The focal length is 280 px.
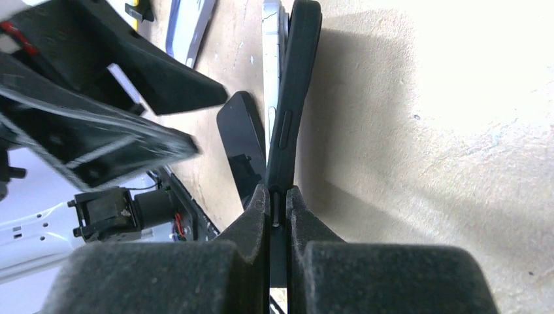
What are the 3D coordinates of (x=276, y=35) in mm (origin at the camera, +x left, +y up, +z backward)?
(3, 53, -119)

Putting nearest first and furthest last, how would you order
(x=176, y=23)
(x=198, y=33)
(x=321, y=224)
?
1. (x=321, y=224)
2. (x=198, y=33)
3. (x=176, y=23)

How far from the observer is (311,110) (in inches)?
7.58

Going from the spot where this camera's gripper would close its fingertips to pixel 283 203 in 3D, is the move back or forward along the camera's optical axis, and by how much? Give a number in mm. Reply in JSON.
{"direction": "back", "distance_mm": 35}

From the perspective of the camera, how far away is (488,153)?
114mm

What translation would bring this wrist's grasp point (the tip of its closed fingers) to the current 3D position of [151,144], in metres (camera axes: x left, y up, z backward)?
(0.077, 0.025, -0.020)

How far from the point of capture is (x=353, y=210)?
18.0 cm

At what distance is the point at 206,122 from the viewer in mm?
346

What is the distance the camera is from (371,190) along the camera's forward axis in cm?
16.5

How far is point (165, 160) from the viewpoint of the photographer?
0.177 metres

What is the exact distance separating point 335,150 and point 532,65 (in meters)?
0.103

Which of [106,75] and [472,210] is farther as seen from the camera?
[106,75]

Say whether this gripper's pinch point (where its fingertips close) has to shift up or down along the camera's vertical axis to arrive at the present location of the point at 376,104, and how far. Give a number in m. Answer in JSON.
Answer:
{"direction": "up", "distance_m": 0.046}

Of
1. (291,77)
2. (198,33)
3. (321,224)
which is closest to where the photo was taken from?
(321,224)

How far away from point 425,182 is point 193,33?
0.265 m

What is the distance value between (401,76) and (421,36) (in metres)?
0.019

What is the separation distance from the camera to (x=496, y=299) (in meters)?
0.122

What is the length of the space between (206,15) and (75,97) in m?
0.169

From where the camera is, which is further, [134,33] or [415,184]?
[134,33]

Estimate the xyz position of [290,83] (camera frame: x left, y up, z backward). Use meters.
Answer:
(-0.003, 0.033, -0.121)

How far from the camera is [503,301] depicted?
12.0 centimetres

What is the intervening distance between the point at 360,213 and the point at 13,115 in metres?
0.201

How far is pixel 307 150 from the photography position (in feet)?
0.669

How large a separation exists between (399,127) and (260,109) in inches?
5.10

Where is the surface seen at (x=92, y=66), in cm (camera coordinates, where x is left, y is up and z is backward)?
(13.2, 6.6, -19.4)

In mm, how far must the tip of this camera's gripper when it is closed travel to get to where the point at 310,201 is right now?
69
